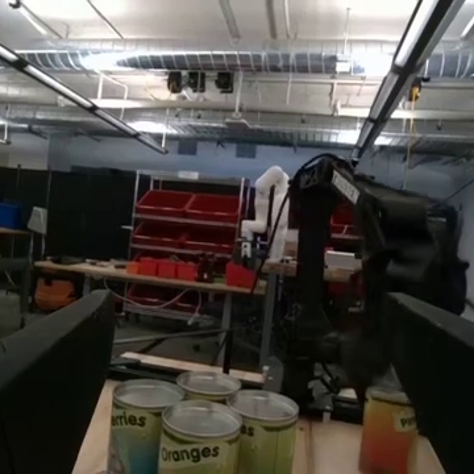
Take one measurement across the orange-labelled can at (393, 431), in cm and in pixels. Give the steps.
Actual span ≈ 6.4 cm
Edges: (364, 429), (417, 434)
Apparent span = √((417 − 364)² + (434 − 429)²) = 53 px
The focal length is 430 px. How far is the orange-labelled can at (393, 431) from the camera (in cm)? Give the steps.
Distance from the camera = focal length × actual span / apparent span = 430 × 6.4 / 53 = 51.9 cm
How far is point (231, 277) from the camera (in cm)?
320.4
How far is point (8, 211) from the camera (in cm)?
378.0
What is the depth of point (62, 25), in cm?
380.5
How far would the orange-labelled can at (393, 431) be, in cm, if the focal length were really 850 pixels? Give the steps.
Distance from the camera = focal length × actual span / apparent span = 850 × 6.4 / 53 = 102.6 cm
